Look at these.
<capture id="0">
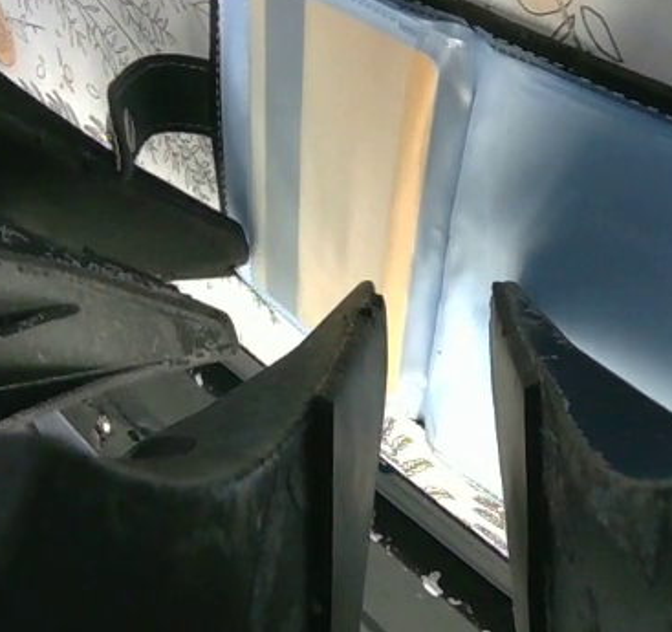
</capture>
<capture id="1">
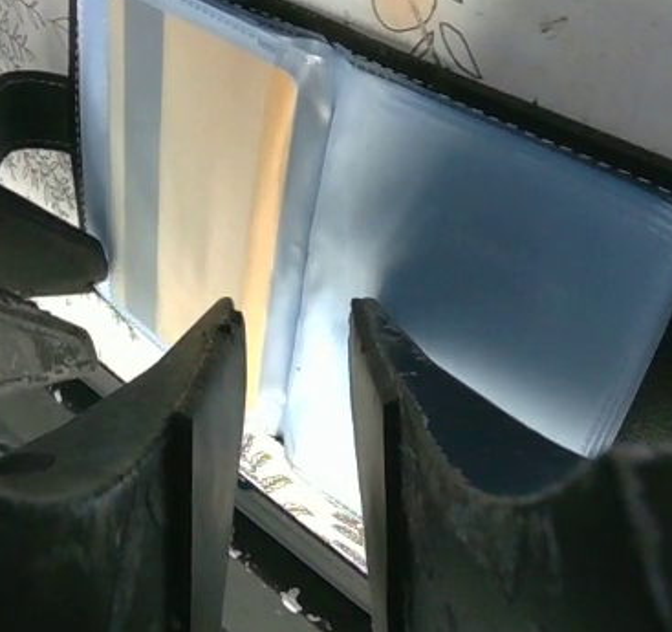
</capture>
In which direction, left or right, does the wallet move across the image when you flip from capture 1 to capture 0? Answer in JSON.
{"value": "right"}
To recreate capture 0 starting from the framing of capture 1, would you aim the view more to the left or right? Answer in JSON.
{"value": "left"}
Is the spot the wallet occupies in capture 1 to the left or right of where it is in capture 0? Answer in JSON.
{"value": "left"}
